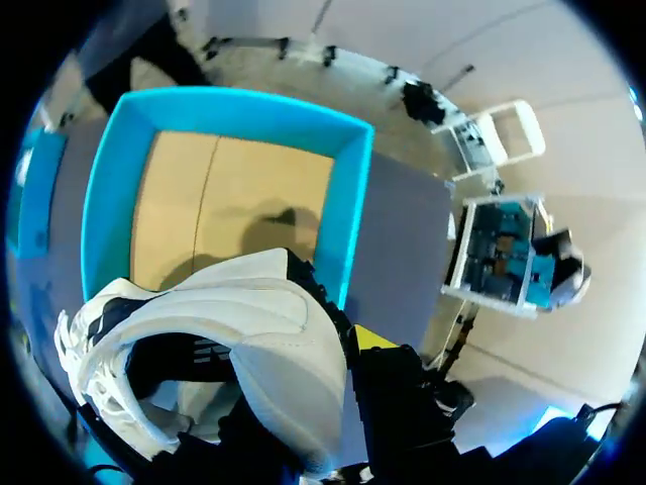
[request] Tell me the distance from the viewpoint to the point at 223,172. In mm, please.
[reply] 300 mm
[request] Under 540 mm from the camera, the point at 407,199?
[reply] yes
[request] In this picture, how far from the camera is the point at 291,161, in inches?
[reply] 13 in
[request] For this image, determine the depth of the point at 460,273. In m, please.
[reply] 1.43 m
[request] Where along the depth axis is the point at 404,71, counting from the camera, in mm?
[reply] 1150 mm
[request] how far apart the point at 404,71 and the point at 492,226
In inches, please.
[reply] 53 in
